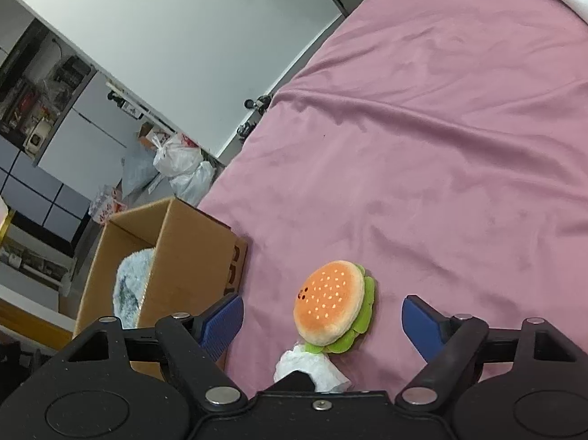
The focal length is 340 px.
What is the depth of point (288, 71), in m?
1.287
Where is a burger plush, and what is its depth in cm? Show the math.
Position in the image: (334, 304)
Opposite edges: (296, 302), (372, 311)
Apparent size = sqrt((372 - 296)^2 + (311 - 302)^2) = 77 px
Physical size: about 4.6 cm
Distance from the camera = focal length * physical size / apparent size = 340 * 4.6 / 77 = 20.3 cm
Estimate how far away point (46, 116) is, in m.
1.623
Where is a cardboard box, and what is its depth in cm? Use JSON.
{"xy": [199, 258], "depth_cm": 25.2}
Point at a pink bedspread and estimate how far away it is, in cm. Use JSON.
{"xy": [471, 144], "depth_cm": 20.4}
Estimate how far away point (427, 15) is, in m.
0.302
